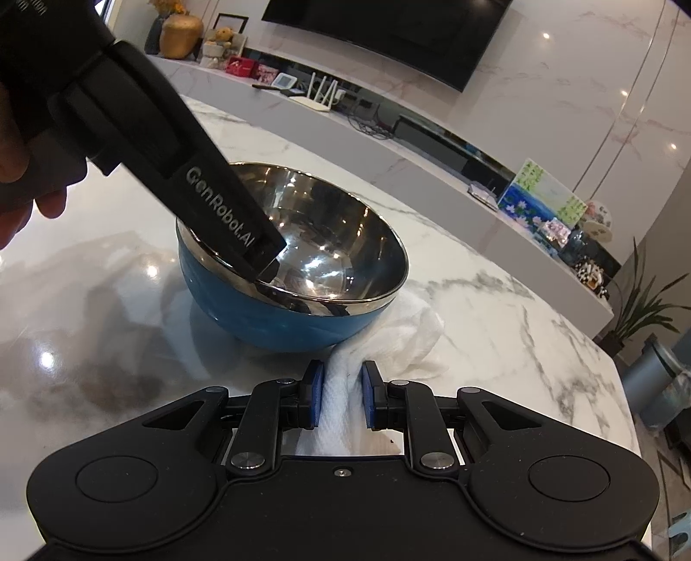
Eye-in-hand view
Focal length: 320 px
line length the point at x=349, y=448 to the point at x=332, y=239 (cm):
12.6
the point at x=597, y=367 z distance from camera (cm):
36.1
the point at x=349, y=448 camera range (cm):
10.3
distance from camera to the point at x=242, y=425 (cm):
6.8
